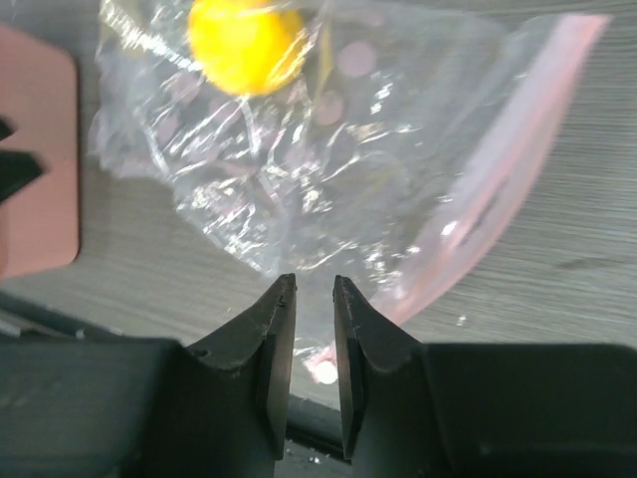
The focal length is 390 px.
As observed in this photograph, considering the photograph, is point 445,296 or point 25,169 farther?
point 445,296

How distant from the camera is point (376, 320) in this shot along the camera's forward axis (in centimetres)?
9.7

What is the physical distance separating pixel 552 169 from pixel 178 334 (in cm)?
33.6

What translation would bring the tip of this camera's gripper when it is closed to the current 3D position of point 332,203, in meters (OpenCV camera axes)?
(0.012, -0.044, 0.138)

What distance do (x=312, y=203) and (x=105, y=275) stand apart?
249 millimetres

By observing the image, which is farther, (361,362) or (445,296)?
(445,296)

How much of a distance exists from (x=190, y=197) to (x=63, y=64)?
0.187 metres

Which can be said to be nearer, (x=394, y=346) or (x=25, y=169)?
(x=394, y=346)

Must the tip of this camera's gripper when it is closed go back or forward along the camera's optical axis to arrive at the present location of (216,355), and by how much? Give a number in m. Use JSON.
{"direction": "back", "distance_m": 0.077}

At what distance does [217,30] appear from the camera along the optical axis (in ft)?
0.837

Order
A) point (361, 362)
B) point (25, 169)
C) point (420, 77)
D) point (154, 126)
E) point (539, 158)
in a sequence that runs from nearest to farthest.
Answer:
point (361, 362)
point (25, 169)
point (539, 158)
point (420, 77)
point (154, 126)

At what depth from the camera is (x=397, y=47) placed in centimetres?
27.1

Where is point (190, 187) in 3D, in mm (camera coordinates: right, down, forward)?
(-116, -45, 348)

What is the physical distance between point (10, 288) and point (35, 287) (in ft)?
0.156

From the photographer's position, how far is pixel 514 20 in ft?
0.795

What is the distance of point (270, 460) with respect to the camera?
0.283ft

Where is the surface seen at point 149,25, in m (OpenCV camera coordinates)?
(-0.155, -0.194, 0.351)

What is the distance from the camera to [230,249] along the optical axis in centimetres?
33.8

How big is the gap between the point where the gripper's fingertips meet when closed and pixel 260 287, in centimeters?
18.8

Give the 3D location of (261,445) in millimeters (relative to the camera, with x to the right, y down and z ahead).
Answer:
(-11, 39, 73)

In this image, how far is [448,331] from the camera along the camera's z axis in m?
0.274

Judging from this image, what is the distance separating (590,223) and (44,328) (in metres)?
0.540

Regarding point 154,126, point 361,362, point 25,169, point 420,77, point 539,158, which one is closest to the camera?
point 361,362

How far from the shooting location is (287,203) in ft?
0.997

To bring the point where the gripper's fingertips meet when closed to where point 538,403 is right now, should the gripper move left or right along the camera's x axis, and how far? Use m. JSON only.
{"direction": "right", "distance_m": 0.020}

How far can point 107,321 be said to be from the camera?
0.405 metres

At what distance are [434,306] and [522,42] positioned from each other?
0.592 ft
